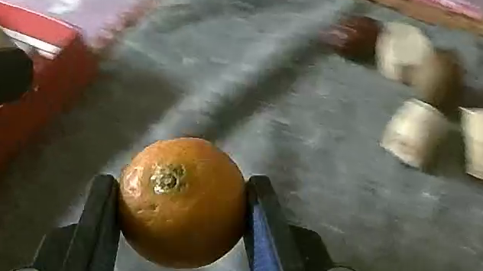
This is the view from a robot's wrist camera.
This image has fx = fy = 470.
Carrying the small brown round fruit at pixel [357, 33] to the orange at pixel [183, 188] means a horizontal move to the left in the frame.
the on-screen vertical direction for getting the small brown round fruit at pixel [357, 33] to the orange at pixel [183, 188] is down
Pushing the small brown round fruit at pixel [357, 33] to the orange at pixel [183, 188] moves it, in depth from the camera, closer
